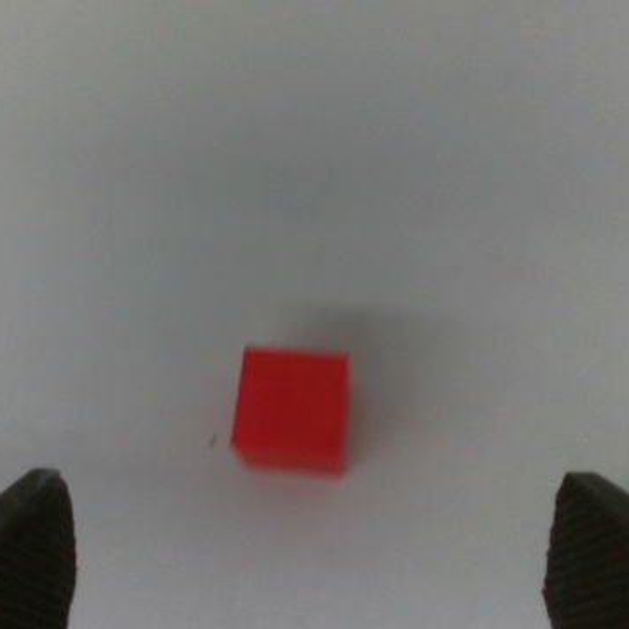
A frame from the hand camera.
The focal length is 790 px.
What's the forward offset of the red cube from the fingertips along the tool axis in centimeters? Digits only.
22.3
